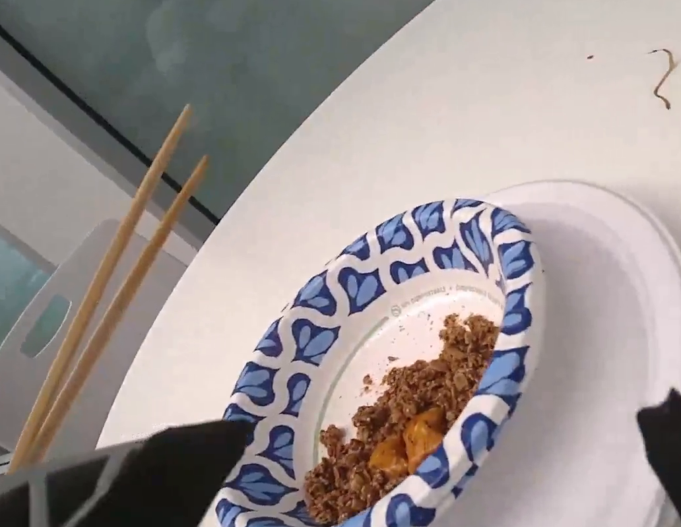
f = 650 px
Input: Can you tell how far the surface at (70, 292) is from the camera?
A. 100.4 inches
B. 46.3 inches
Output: B
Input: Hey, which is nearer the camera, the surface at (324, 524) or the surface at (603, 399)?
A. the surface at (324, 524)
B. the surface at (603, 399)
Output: B
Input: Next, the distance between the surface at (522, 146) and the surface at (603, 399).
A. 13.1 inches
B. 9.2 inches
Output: B
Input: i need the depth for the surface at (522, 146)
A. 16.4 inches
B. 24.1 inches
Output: A
